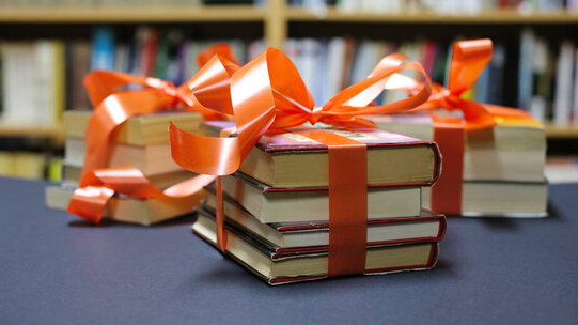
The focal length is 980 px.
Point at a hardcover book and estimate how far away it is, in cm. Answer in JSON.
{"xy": [322, 227], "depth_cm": 77.7}
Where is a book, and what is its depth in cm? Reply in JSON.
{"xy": [310, 260], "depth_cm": 77.8}
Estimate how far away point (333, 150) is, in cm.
77.9
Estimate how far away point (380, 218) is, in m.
0.791
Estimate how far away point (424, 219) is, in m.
0.798
